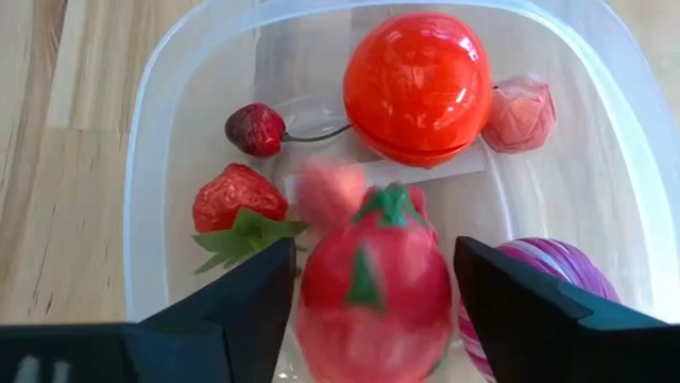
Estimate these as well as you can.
[request] Can you tell me whether point (526, 289) or point (652, 61) is closer to the camera?
[reply] point (526, 289)
[request] Can you tell me whether point (455, 22) or point (510, 186) is closer to the camera?
[reply] point (455, 22)
[request] Report the depth value at point (284, 157).
[reply] 5.7 inches
[request] How far away from the viewer does point (23, 292) sit?
[reply] 5.2 inches
[request] Say the depth of point (279, 182).
[reply] 5.6 inches
[request] Can you measure point (526, 289) to point (652, 61)?
[reply] 6.6 inches
